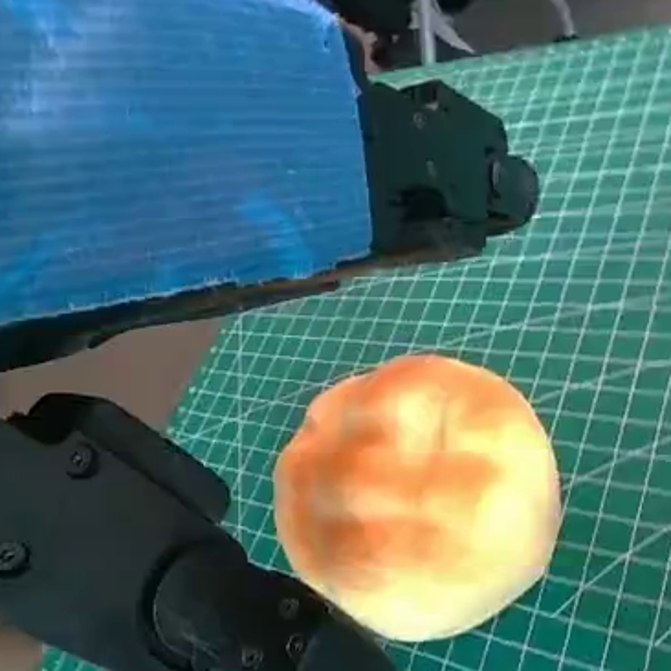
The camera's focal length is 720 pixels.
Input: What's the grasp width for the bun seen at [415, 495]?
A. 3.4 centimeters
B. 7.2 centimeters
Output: B
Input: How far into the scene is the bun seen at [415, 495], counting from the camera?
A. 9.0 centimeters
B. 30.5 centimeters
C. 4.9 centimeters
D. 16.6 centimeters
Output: D
